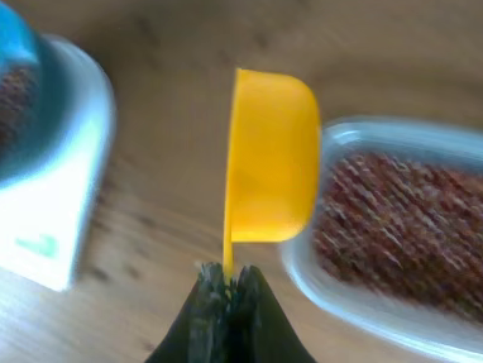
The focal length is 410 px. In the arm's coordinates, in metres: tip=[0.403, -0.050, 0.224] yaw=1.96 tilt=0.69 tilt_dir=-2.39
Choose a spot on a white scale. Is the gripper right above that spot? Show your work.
White scale: at (15, 223)
Where the gripper would land: (320, 244)
Offset right in the image ≈ -0.289 m
Offset up in the image ≈ 0.012 m
Image right, in the arm's axes = (cos(yaw), sin(yaw)) = (cos(1.96), sin(1.96)) = (-0.379, 0.925)
Image up, in the arm's axes = (-sin(yaw), cos(yaw)) = (-0.925, -0.379)
Move = offset right × image right + offset up × image up = -0.289 × (-0.379, 0.925) + 0.012 × (-0.925, -0.379) = (0.098, -0.272) m
New position = tip + move = (0.403, -0.050) + (0.098, -0.272) = (0.501, -0.322) m
Distance to move = √(0.098² + (-0.272)²) = 0.289 m
Lined up (within 0.02 m)? 0.289 ≥ 0.02, so no
